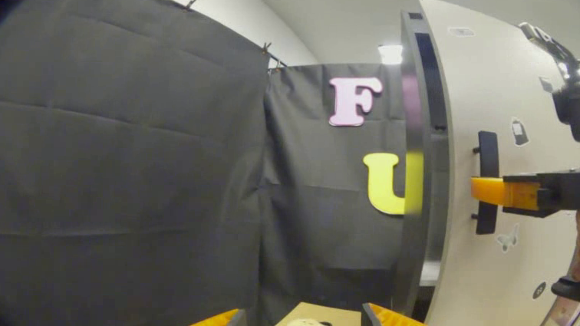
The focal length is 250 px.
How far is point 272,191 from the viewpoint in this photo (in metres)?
1.25

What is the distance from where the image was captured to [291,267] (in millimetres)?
1134

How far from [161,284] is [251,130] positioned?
0.97m

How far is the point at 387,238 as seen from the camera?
101.2 centimetres

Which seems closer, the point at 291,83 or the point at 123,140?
the point at 123,140

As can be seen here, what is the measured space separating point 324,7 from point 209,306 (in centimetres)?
309.7

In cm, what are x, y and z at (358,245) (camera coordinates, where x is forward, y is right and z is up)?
(104.6, 31.9, -43.3)

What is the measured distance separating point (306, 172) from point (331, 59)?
2.81 m

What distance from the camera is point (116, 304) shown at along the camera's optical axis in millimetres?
591

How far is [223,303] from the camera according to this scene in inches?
39.51

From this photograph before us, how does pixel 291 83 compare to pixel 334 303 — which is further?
pixel 291 83

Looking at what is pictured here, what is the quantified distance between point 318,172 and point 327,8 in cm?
225.0

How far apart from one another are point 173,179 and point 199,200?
6.43 inches

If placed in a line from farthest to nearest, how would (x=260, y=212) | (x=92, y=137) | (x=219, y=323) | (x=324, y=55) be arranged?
(x=324, y=55) > (x=260, y=212) > (x=92, y=137) > (x=219, y=323)

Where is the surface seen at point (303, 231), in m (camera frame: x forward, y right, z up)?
(1.148, 0.064, -0.376)

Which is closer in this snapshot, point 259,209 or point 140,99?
point 140,99

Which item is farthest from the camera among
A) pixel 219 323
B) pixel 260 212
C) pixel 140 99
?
pixel 260 212

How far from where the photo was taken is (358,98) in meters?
1.31

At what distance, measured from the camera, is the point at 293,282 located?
1118 millimetres

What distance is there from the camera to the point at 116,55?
0.70 metres

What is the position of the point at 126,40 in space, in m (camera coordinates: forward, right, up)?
(0.731, -0.674, 0.596)

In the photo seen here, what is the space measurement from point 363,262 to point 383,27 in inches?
109.33

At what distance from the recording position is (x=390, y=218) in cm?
103.8
